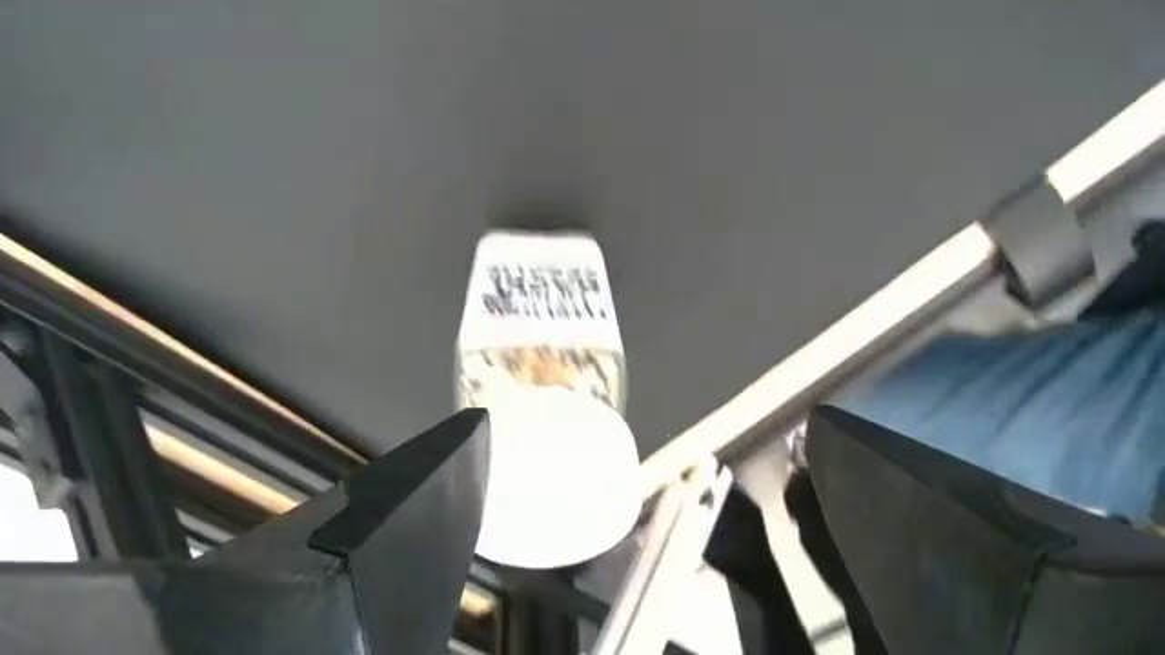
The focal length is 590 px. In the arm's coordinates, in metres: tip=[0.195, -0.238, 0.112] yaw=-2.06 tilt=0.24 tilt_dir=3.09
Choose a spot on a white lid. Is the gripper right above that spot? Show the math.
White lid: at (548, 477)
Where the gripper would land: (582, 211)
Error right in the image ≈ -0.018 m
Error up in the image ≈ -0.021 m
Image right, in the arm's axes = (cos(yaw), sin(yaw)) = (cos(-2.06), sin(-2.06)) = (-0.470, -0.883)
Image up, in the arm's axes = (-sin(yaw), cos(yaw)) = (0.883, -0.470)
Move = error right * image right + error up * image up = -0.018 * (-0.470, -0.883) + (-0.021) * (0.883, -0.470) = (-0.010, 0.026) m
New position = tip + move = (0.195, -0.238) + (-0.010, 0.026) = (0.185, -0.212) m
Distance to move = sqrt((-0.010)^2 + 0.026^2) = 0.028 m
Lined up (within 0.02 m)? 0.028 >= 0.02, so no
